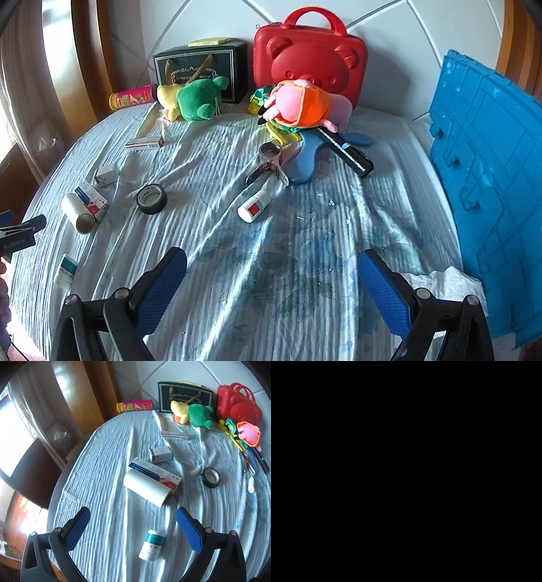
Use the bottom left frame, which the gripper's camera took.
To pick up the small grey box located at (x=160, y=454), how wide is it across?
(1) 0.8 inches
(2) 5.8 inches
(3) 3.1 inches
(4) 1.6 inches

4

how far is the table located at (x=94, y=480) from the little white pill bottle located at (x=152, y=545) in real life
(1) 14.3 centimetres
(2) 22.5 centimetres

2

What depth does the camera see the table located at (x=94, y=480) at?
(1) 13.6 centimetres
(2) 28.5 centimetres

2

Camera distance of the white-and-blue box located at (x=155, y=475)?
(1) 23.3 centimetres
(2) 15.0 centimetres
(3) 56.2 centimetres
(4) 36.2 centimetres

1

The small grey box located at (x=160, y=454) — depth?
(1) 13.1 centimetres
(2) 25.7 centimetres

2

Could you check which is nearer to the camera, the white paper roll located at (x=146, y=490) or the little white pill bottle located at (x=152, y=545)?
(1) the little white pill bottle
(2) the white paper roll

1

